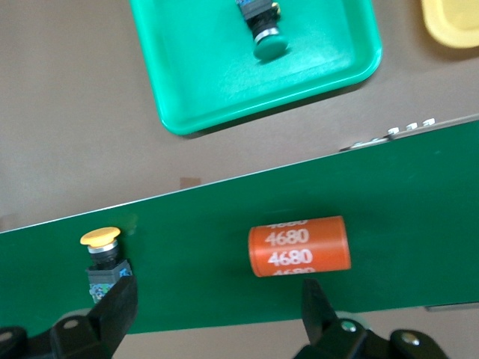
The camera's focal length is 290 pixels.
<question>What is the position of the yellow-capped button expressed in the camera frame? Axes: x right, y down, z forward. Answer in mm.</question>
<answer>(-150, 61, 301)</answer>
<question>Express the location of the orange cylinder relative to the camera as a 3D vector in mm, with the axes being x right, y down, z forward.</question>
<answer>(53, 51, 226)</answer>
